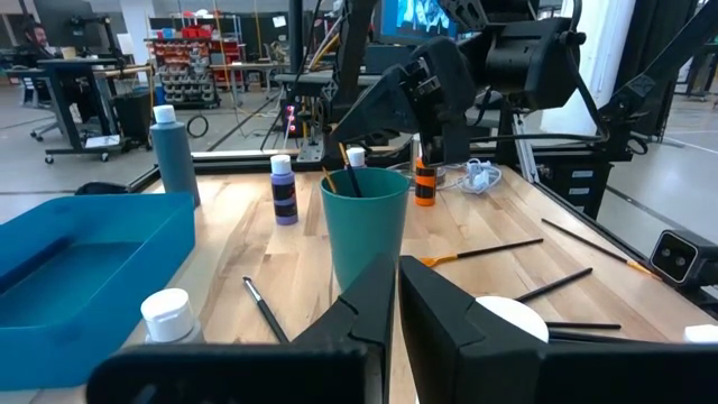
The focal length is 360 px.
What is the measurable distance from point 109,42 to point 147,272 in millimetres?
4202

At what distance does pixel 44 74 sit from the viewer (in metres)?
3.218

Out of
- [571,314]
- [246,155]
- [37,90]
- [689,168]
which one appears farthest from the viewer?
[37,90]

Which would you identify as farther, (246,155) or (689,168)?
(689,168)

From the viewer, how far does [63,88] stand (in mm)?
3401

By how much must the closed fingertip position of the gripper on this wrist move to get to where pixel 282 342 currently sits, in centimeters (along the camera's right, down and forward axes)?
(-8.3, 10.6, 22.0)

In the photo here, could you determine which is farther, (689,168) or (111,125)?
(111,125)

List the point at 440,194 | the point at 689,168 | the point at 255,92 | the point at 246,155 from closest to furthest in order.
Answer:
the point at 440,194, the point at 246,155, the point at 689,168, the point at 255,92

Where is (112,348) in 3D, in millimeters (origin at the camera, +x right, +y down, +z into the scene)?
(-220, 126, 316)

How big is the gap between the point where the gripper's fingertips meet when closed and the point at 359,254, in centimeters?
23.4

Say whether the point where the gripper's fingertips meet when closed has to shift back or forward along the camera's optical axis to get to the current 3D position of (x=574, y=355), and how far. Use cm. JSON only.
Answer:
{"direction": "back", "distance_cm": 7.5}

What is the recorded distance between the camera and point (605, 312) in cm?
35.8

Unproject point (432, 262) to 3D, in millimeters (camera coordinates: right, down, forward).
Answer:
(85, 68, 438)

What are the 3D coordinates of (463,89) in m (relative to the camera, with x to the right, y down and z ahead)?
(0.089, -0.102, 0.317)

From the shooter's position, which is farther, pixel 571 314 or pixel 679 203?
pixel 679 203

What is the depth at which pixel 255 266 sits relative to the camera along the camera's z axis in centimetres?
44.5

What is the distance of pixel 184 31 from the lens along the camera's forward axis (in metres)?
4.000

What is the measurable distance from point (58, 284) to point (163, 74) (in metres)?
4.447

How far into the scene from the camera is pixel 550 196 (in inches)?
23.54

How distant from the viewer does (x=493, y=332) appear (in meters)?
0.061

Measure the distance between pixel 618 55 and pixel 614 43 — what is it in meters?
0.115

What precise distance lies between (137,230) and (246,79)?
14.193ft

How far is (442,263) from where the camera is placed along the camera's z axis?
0.441 m

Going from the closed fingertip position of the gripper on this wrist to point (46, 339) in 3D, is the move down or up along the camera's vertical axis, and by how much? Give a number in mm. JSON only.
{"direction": "down", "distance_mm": 81}

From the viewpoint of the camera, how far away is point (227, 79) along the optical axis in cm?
435.3

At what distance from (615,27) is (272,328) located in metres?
3.581

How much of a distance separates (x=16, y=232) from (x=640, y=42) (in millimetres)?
3715
